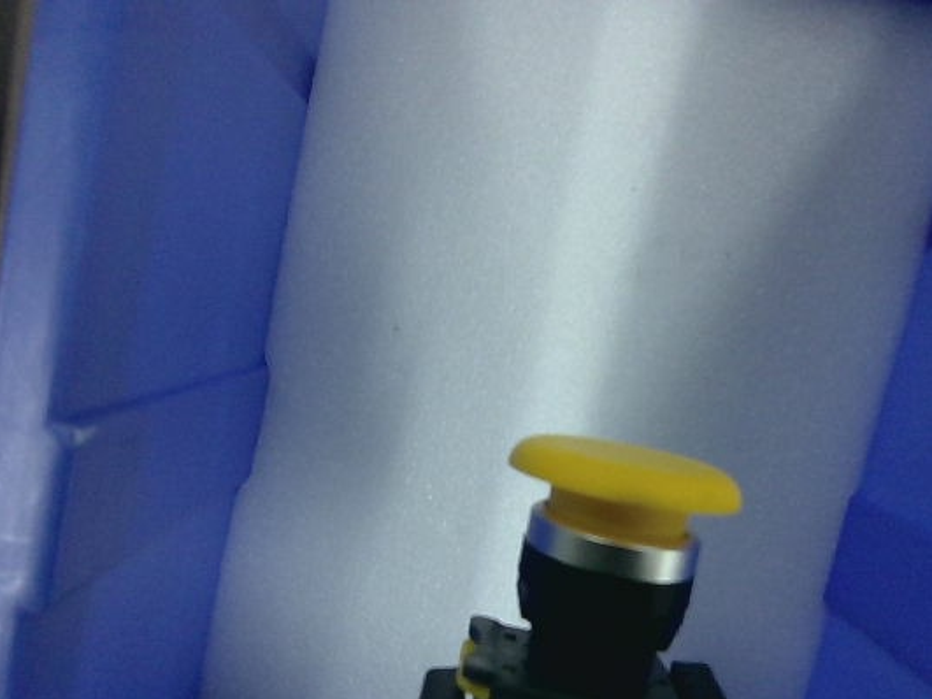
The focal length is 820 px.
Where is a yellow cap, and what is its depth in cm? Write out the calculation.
Pixel: (616, 490)
Endpoints: (521, 472), (731, 514)
Size in pixels = √((731 − 521)² + (514 − 472)²) = 214 px
Actual size ≈ 3.5 cm
Depth = focal length × actual size ÷ size in pixels = 820 × 3.5 ÷ 214 = 13.4 cm
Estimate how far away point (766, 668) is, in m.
0.243
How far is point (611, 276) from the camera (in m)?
0.226
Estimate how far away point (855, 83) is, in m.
0.220
